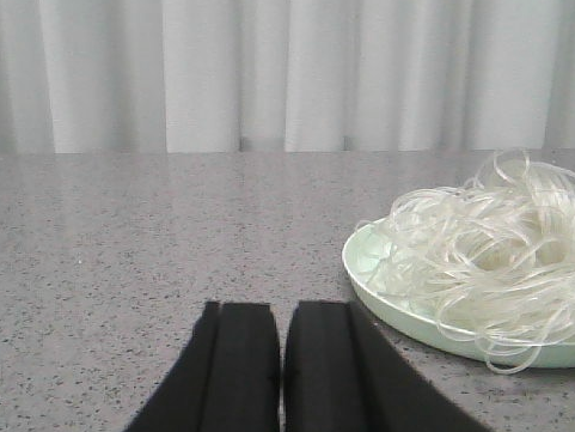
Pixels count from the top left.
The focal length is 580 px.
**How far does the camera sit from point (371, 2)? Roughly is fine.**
71 centimetres.

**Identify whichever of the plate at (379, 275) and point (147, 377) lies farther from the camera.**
The plate at (379, 275).

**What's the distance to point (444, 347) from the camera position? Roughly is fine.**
30 centimetres.

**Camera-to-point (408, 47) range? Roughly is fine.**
71 centimetres.

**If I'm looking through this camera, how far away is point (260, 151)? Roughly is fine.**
73 centimetres.

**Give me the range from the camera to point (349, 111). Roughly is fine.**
75 centimetres.

